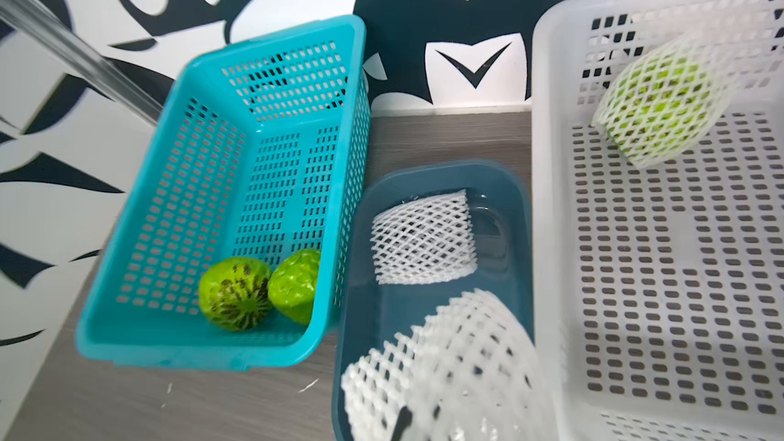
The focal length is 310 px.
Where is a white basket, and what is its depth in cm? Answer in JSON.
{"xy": [547, 204], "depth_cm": 20.5}
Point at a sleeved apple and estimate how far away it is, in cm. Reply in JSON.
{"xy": [661, 105], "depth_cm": 25.1}
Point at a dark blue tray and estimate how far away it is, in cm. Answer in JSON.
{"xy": [342, 347], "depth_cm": 25.1}
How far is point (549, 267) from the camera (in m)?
0.19
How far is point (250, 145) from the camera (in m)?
0.46
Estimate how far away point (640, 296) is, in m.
0.26
